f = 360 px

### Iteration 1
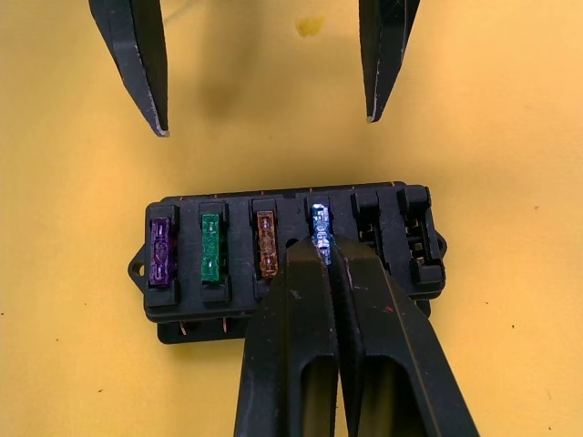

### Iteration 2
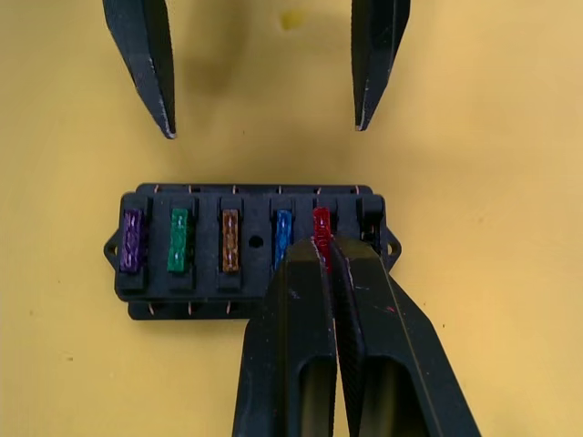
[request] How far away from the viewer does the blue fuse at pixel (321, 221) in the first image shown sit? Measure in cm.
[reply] 10.7 cm
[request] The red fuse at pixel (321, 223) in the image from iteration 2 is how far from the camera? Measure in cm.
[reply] 10.8 cm
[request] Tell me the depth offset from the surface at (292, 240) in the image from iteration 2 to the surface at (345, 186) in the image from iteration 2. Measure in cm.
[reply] 2.6 cm
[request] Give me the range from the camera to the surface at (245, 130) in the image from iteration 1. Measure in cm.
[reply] 14.6 cm
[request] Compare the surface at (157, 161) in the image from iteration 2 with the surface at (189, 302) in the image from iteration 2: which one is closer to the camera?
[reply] The surface at (189, 302) in the image from iteration 2
